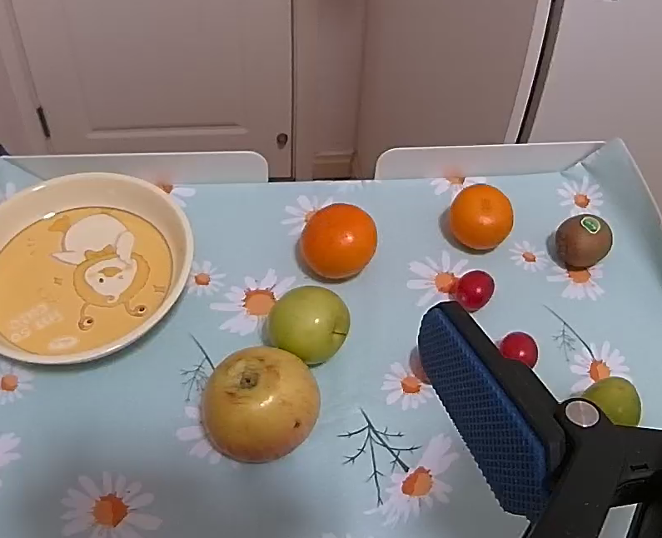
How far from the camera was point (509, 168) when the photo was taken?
48.1cm

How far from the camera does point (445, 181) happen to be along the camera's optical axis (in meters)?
0.476

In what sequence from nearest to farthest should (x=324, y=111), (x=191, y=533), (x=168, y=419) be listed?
(x=191, y=533) < (x=168, y=419) < (x=324, y=111)

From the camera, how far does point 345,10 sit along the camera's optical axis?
1.090m

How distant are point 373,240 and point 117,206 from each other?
0.217 metres

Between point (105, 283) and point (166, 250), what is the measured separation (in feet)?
0.184

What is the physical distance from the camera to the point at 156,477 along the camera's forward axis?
11.45 inches

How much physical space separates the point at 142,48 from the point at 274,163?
1.594ft

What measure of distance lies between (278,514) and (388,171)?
12.10 inches

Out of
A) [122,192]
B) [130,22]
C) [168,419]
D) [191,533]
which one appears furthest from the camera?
[130,22]

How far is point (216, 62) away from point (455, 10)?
74.0 cm

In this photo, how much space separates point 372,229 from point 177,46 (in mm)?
997

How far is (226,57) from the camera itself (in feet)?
3.839

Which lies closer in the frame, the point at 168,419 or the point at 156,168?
the point at 168,419

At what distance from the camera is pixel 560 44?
1.483 feet

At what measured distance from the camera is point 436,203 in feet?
1.522

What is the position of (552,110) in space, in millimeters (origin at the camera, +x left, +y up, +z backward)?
(-247, 154, -500)

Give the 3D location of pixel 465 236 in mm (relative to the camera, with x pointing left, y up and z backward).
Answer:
(-113, 24, -421)

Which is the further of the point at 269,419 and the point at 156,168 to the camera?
the point at 156,168

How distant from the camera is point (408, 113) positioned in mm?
919

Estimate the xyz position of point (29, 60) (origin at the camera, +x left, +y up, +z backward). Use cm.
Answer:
(80.2, 54.8, -111.9)

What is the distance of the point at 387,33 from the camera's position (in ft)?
3.159
